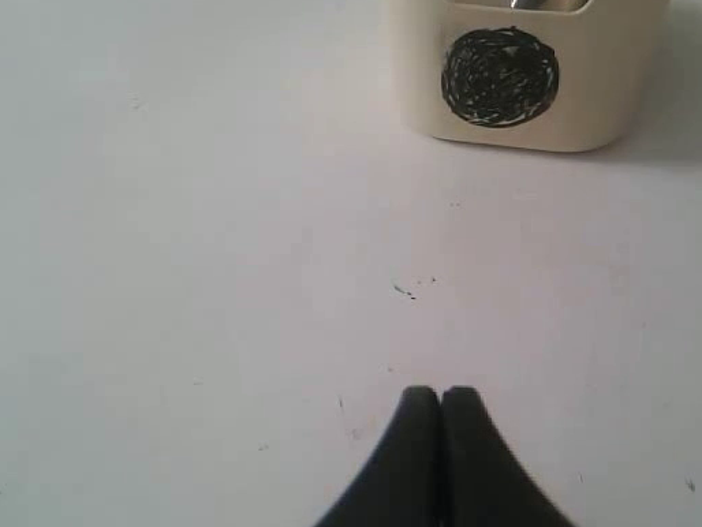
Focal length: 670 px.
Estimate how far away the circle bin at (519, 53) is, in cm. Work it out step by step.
True size ≈ 14.8 cm
Edges: (391, 55), (650, 55)
Size in pixels = 650 - 391 = 259 px
Depth = focal length × true size / size in pixels = 670 × 14.8 / 259 = 38.3 cm
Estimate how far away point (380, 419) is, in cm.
27.6
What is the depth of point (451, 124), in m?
0.42
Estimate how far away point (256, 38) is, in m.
0.54
